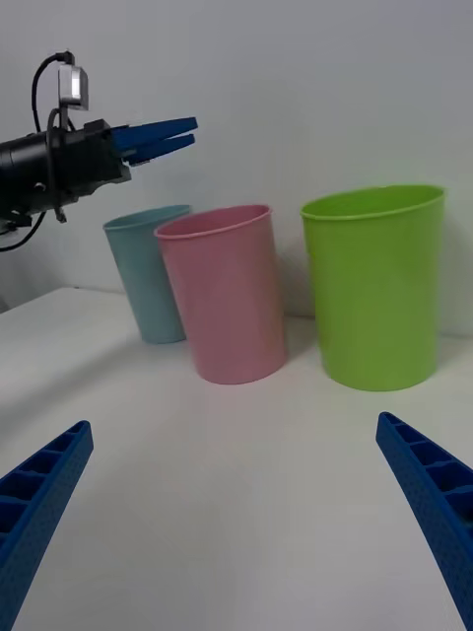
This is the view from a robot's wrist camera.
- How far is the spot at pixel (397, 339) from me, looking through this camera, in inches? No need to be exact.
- 17 inches
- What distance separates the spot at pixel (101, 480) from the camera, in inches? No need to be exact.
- 16 inches
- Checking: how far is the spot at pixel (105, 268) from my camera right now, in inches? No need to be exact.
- 39 inches
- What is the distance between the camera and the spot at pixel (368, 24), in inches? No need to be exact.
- 17 inches
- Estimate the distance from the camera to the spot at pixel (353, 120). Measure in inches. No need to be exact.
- 19 inches
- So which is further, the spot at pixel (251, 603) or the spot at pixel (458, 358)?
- The spot at pixel (458, 358)
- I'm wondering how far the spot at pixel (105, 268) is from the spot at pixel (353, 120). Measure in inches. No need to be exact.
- 28 inches
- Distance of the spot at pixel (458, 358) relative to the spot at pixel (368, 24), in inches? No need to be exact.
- 16 inches
